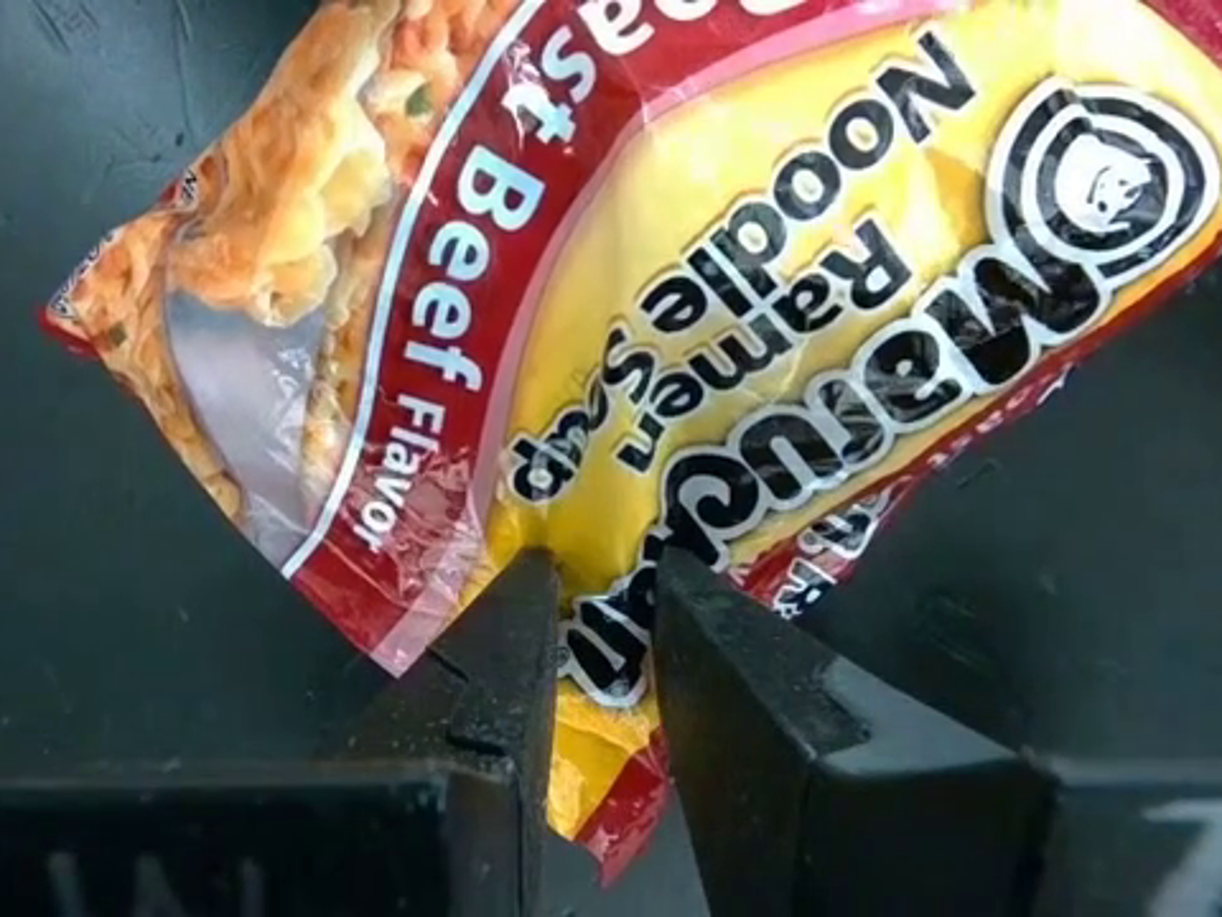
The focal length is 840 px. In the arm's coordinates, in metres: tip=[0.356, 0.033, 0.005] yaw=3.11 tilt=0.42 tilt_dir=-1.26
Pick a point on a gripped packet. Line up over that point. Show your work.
Gripped packet: at (612, 271)
Spot straight below the gripper: (625, 600)
Offset right in the picture ≈ 0.001 m
Offset up in the picture ≈ 0.037 m
Picture right, in the arm's axes = (cos(yaw), sin(yaw)) = (cos(3.11), sin(3.11)) = (-1.000, 0.032)
Picture up, in the arm's axes = (-sin(yaw), cos(yaw)) = (-0.032, -1.000)
Move = offset right × picture right + offset up × picture up = 0.001 × (-1.000, 0.032) + 0.037 × (-0.032, -1.000) = (-0.002, -0.037) m
Goal = tip + move = (0.356, 0.033) + (-0.002, -0.037) = (0.354, -0.004) m
Distance to move = √((-0.002)² + (-0.037)²) = 0.037 m
Lined up already (within 0.02 m)? 0.037 ≥ 0.02, so no
